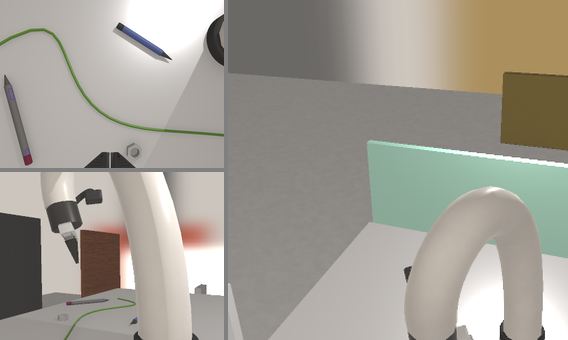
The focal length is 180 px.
### Depth estimate for the pen at (17,122), please. In centimetres, please.
That's 22.8 cm.

### Depth estimate for the surface at (18,4), please. In centimetres, please.
That's 25.3 cm.

### Depth estimate for the nut at (138,153), please. In centimetres, please.
That's 24.6 cm.

### Depth estimate for the surface at (218,102), please. In centimetres, please.
That's 27.7 cm.

